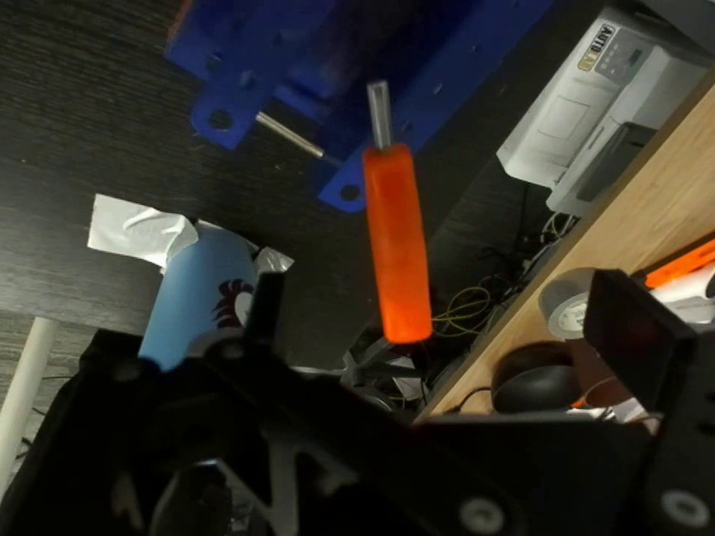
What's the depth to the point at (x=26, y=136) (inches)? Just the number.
13.6
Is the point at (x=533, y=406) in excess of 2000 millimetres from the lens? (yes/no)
no
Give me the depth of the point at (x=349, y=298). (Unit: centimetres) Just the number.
48.3
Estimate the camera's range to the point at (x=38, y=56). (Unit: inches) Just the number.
12.3
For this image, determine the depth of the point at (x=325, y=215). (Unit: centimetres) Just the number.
41.2
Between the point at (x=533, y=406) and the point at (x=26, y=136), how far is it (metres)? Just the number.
0.848
